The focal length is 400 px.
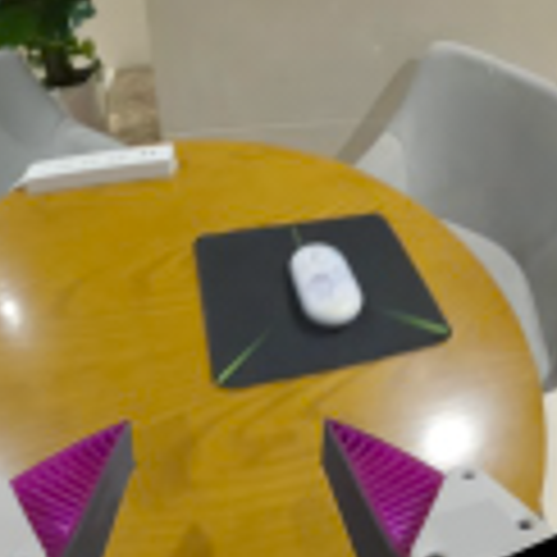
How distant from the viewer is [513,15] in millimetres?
865

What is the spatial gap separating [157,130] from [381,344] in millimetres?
2218

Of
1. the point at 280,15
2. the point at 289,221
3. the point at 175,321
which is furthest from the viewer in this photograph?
the point at 280,15

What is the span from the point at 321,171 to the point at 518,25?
102.8 cm

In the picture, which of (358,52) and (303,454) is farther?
(358,52)

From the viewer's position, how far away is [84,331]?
1.214ft

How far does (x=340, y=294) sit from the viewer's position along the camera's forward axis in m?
0.384

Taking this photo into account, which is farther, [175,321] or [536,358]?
[536,358]

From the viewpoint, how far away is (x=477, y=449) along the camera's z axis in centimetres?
30.9

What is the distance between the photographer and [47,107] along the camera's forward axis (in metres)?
0.923

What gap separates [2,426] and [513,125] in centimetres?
117.4

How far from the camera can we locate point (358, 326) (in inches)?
15.49

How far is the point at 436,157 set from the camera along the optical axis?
96.5 centimetres

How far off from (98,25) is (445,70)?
297.0cm

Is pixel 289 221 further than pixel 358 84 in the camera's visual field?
No

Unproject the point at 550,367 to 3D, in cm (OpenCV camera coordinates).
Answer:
(61.6, 19.5, 71.8)

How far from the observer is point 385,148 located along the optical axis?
899mm

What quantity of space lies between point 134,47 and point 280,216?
10.472ft

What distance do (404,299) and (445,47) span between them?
0.795 metres

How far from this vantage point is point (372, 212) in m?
0.516

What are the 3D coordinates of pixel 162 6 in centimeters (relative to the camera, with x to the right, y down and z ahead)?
(-24.5, -62.4, 72.9)

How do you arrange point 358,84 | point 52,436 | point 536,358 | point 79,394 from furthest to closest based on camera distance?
point 358,84
point 536,358
point 79,394
point 52,436

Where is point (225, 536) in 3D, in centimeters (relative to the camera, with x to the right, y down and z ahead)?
(-3.4, 19.7, 25.8)
